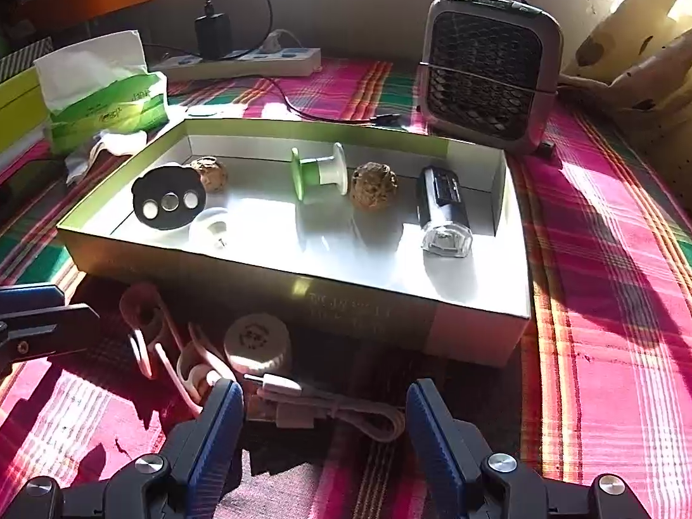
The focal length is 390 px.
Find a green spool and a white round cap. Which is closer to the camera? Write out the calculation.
Green spool: pixel (318, 172), depth ≈ 22.7 cm
White round cap: pixel (258, 340), depth ≈ 15.3 cm
Depths: 15.3 < 22.7
Closer to the camera: white round cap
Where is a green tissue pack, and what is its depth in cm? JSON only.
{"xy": [106, 99], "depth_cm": 33.6}
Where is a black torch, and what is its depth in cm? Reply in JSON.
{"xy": [442, 210], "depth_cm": 20.0}
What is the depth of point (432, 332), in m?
0.150
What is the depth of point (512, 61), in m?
0.235
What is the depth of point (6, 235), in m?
0.248
